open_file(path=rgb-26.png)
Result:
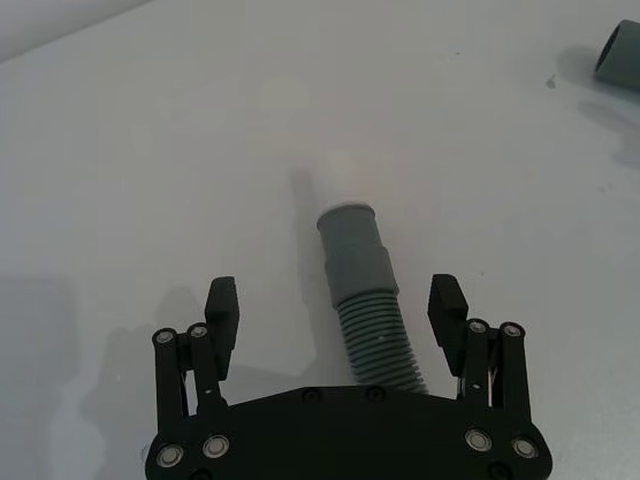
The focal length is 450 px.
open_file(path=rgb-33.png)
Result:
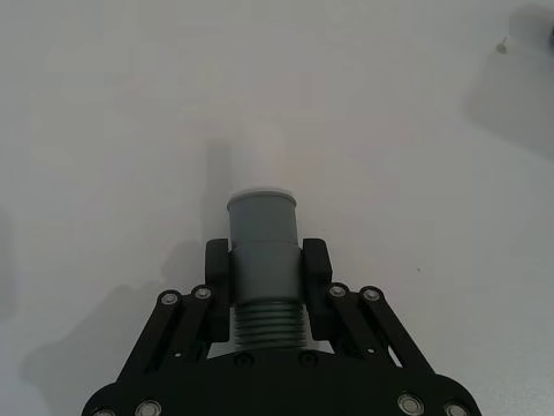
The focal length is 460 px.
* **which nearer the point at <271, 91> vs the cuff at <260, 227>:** cuff at <260, 227>
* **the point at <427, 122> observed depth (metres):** 0.217
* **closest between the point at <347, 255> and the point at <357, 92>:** point at <347, 255>
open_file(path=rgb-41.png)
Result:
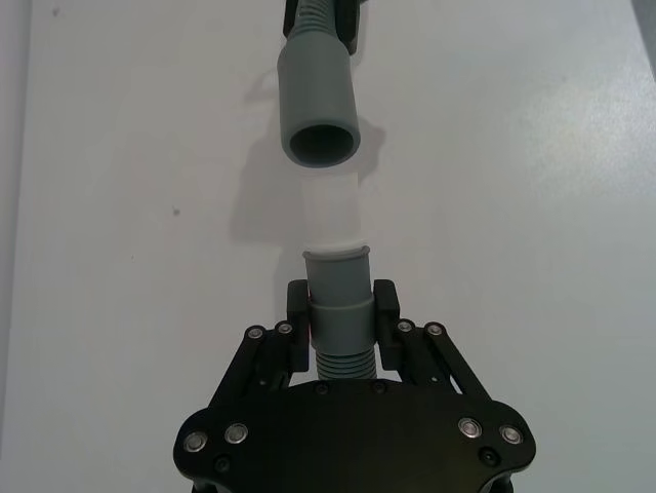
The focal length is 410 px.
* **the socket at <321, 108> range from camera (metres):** 0.129
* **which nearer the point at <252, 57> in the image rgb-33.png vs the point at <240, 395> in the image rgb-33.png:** point at <240, 395> in the image rgb-33.png
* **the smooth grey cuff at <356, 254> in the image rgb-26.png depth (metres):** 0.184
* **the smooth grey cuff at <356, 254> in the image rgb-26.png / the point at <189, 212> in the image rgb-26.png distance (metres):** 0.094
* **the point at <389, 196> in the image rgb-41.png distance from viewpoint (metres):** 0.266
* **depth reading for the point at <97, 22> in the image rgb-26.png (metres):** 0.297
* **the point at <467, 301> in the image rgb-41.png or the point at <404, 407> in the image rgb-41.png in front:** point at <404, 407> in the image rgb-41.png
